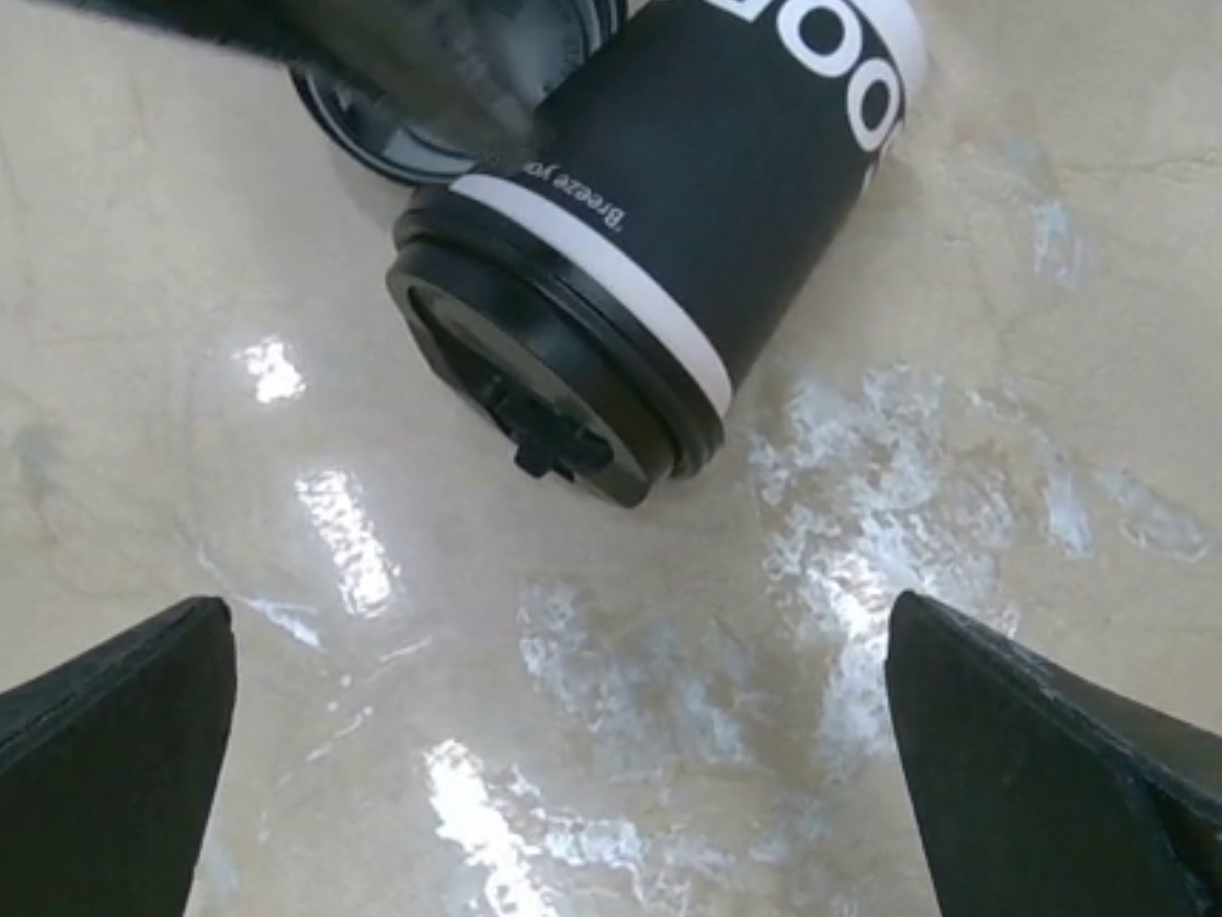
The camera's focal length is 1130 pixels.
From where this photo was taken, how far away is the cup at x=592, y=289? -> 21.9cm
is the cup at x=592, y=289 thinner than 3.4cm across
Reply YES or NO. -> NO
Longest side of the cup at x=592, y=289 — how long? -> 13.3cm
